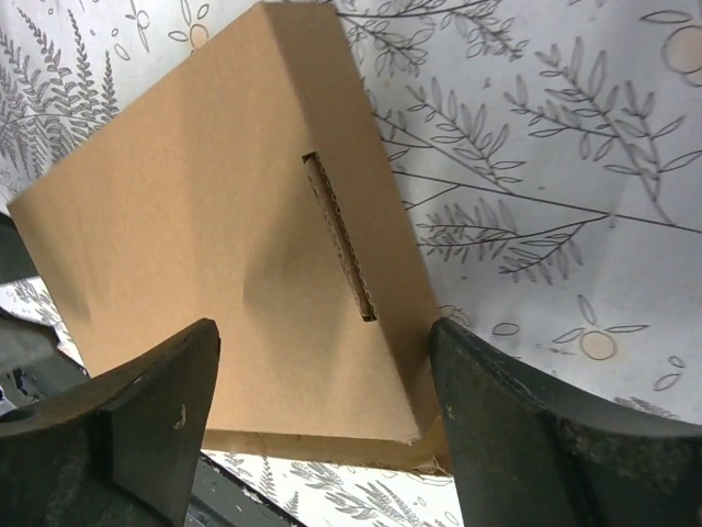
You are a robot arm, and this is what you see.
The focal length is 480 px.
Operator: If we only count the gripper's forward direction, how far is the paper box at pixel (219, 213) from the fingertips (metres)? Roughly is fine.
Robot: 0.03 m
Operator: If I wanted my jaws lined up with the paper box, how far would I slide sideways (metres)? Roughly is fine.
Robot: left: 0.03 m
